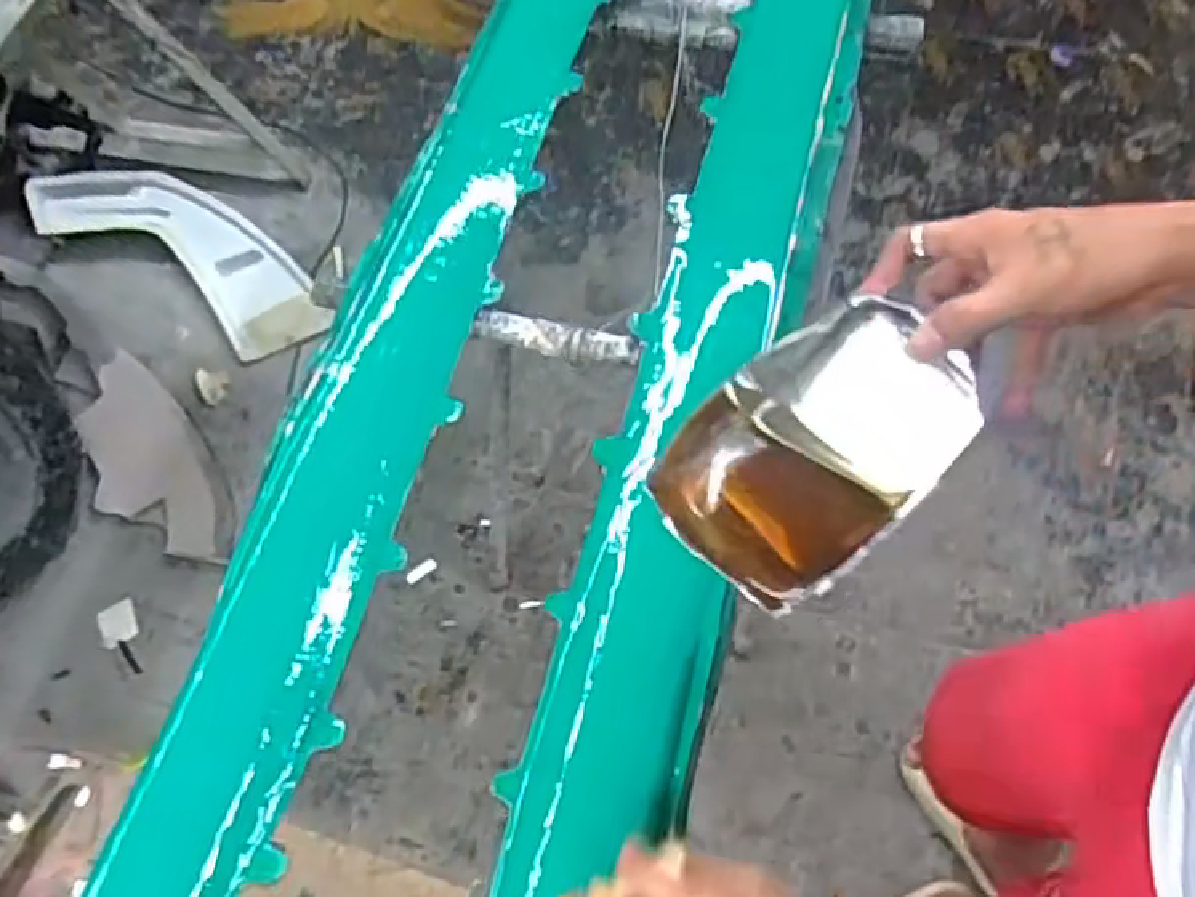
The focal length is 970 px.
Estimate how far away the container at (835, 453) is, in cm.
57.4
